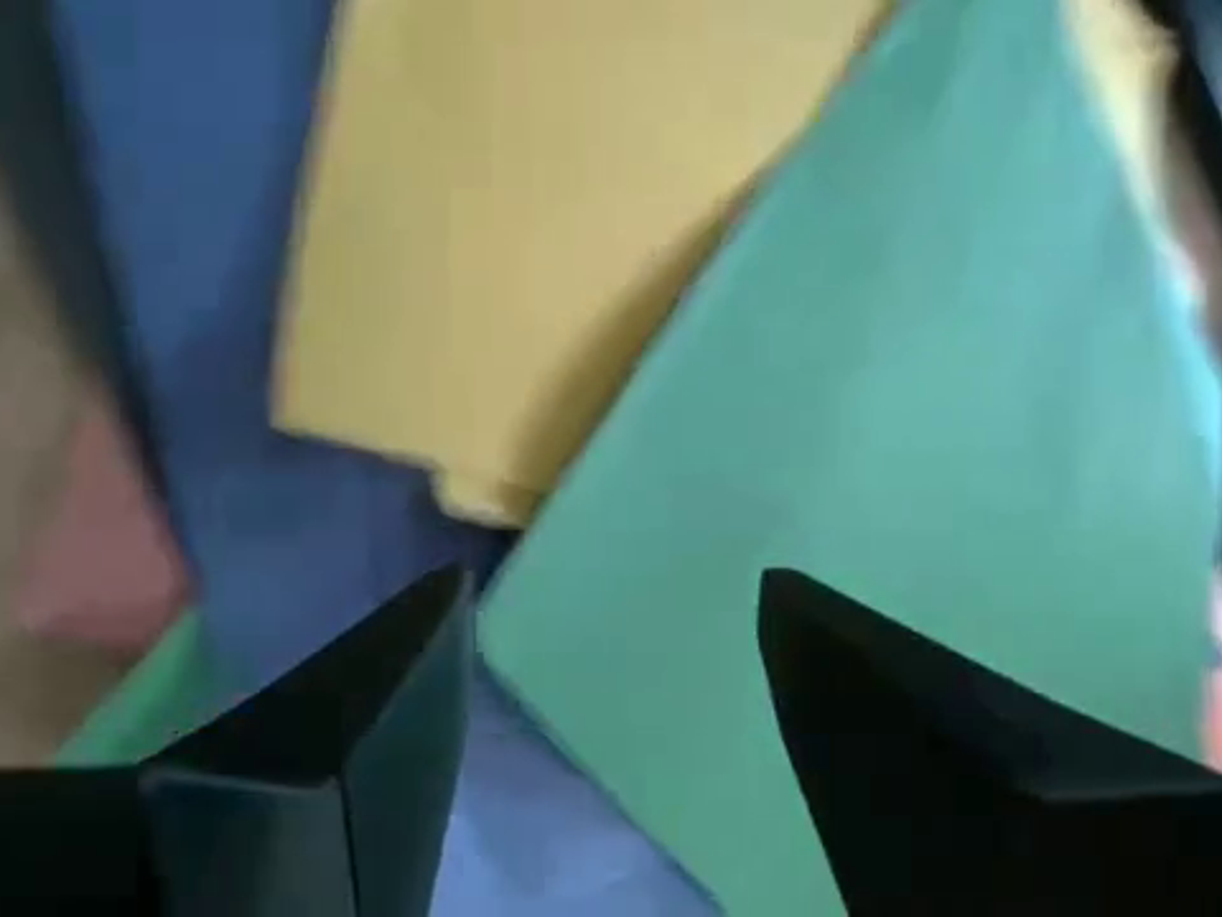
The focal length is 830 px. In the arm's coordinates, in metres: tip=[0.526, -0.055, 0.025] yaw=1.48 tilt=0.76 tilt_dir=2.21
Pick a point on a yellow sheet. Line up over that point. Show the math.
Yellow sheet: pixel (548, 138)
Spot straight below the gripper: (495, 594)
Offset right in the image ~ 0.012 m
Offset up in the image ~ 0.082 m
Image right, in the arm's axes = (cos(yaw), sin(yaw)) = (cos(1.48), sin(1.48)) = (0.091, 0.996)
Image up, in the arm's axes = (-sin(yaw), cos(yaw)) = (-0.996, 0.091)
Move = offset right * image right + offset up * image up = 0.012 * (0.091, 0.996) + 0.082 * (-0.996, 0.091) = (-0.081, 0.019) m
New position = tip + move = (0.526, -0.055) + (-0.081, 0.019) = (0.445, -0.036) m
Distance to move = sqrt((-0.081)**2 + 0.019**2) = 0.083 m
Lined up before moving (within 0.02 m)? 0.083 >= 0.02, so no
